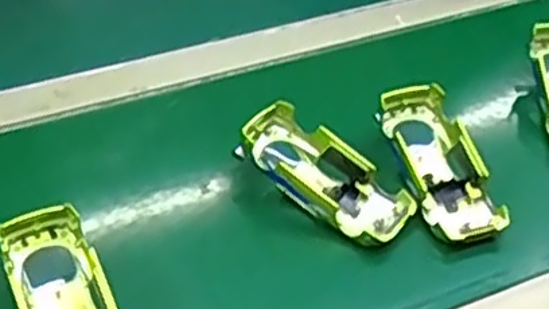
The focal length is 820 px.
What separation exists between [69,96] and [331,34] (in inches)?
10.03

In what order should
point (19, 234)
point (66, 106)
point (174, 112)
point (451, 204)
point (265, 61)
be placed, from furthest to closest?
1. point (174, 112)
2. point (265, 61)
3. point (66, 106)
4. point (451, 204)
5. point (19, 234)

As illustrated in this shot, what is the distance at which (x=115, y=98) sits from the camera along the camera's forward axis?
2.242 ft

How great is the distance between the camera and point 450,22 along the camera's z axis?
2.603ft

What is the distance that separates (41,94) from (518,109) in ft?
1.372

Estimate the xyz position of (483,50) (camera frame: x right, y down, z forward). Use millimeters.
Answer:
(207, -103, 816)

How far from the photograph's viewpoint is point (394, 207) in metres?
0.587

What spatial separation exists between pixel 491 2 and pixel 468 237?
34.1 cm

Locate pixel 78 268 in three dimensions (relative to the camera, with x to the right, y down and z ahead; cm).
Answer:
(-12.5, 7.3, 52.0)

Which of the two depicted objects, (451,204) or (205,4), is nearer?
(451,204)

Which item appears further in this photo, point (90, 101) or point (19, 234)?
point (90, 101)

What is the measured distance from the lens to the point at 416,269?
1.852 ft

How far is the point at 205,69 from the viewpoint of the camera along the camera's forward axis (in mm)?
739

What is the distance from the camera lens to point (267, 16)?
0.864 m

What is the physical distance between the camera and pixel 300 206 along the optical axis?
587 mm

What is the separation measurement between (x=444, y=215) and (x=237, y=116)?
0.365 m

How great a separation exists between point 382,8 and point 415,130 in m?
0.208

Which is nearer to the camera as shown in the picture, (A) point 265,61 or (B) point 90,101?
(B) point 90,101

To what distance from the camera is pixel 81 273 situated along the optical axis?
1.707 ft

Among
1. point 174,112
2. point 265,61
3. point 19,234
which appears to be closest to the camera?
point 19,234

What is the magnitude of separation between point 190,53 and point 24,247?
0.899ft

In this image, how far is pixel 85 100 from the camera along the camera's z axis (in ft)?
2.249

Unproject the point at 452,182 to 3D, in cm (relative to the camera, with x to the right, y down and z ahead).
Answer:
(13.1, 2.0, 60.2)
